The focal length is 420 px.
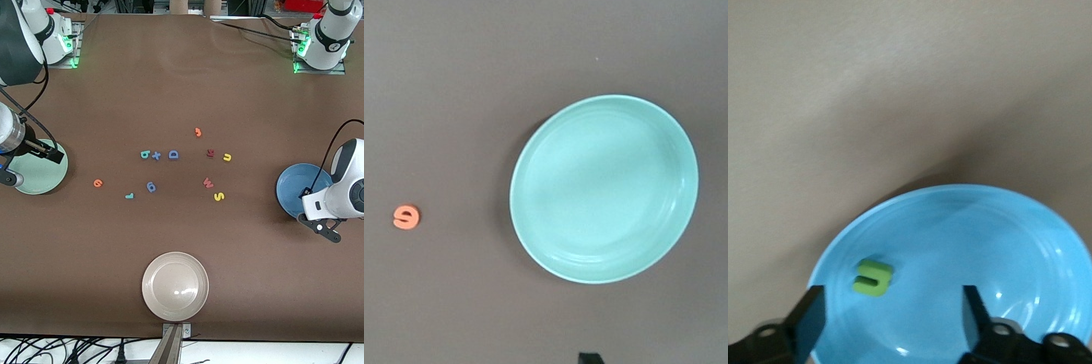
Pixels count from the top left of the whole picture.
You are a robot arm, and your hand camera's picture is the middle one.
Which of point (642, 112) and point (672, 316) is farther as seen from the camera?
point (672, 316)

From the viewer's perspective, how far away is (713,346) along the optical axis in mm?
552

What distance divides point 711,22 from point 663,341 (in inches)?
14.34

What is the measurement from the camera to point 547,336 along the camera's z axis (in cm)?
49.9

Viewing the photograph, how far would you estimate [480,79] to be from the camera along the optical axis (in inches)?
16.30

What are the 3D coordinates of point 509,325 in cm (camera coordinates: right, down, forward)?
(-4.2, 16.8, 48.5)

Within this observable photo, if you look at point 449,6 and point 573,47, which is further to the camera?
point 573,47

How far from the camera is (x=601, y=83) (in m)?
0.442

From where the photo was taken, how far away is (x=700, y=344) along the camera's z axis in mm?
547

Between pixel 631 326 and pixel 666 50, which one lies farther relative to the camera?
pixel 631 326

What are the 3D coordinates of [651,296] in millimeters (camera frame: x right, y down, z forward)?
(124, 137, 515)

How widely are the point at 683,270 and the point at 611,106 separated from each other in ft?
0.713

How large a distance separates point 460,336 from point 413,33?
13.03 inches

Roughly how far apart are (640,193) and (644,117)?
82 millimetres

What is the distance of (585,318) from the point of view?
50.4 centimetres

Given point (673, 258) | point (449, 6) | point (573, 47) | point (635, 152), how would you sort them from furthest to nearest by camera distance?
point (673, 258), point (635, 152), point (573, 47), point (449, 6)

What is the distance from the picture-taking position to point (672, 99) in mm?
462

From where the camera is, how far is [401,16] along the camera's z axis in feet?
1.262

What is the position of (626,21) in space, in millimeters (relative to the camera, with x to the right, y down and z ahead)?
(76, -155, 432)

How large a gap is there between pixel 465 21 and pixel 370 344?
36.5 centimetres

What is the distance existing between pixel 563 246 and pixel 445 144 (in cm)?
16.7

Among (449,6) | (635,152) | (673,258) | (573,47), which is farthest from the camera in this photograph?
(673,258)

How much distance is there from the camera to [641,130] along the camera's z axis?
45.5 cm
